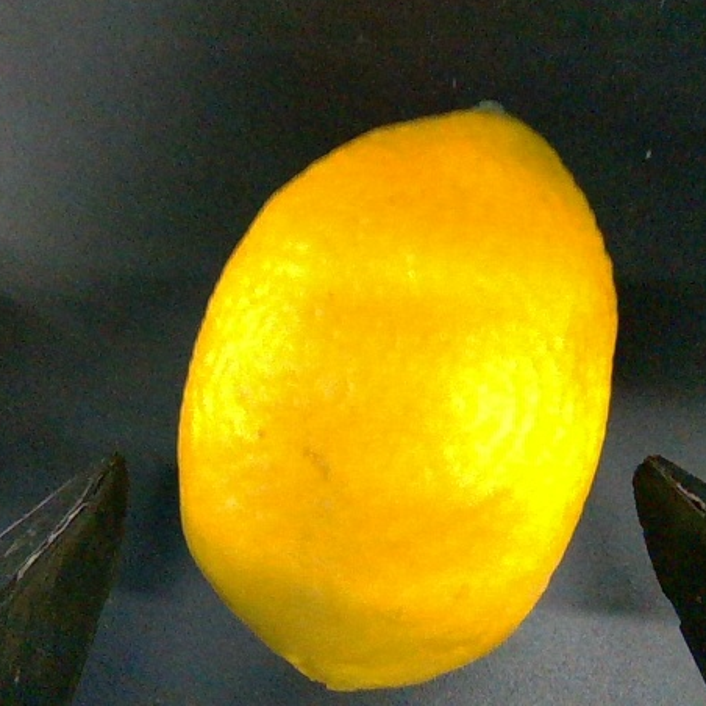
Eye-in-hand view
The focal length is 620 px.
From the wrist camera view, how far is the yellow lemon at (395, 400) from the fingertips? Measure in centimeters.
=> Close to 3.4 centimeters.
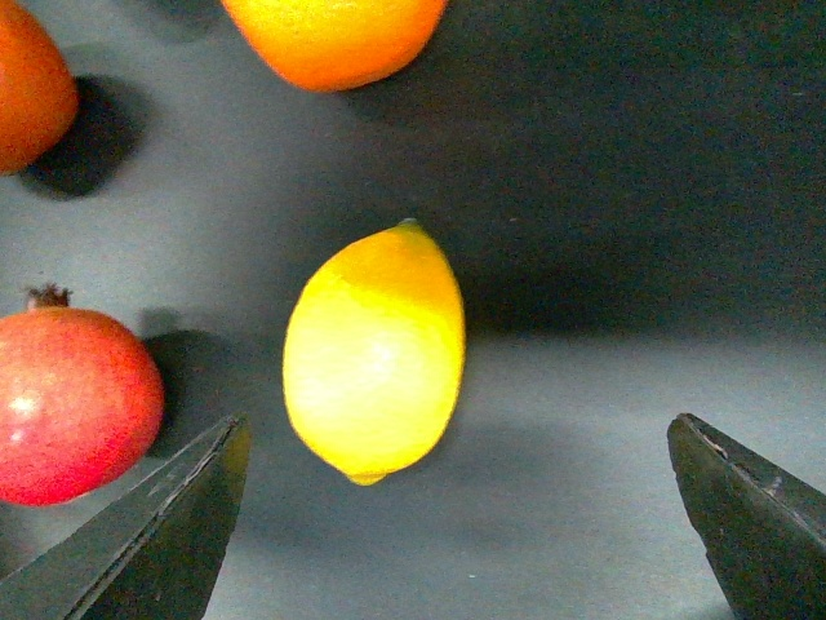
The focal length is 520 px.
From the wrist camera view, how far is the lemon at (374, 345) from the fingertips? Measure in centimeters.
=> Close to 6.1 centimeters.
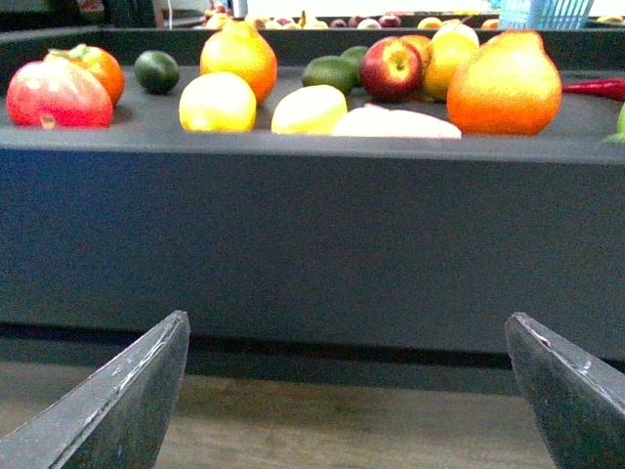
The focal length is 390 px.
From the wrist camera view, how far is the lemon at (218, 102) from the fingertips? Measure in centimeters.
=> Close to 32.1 centimeters.
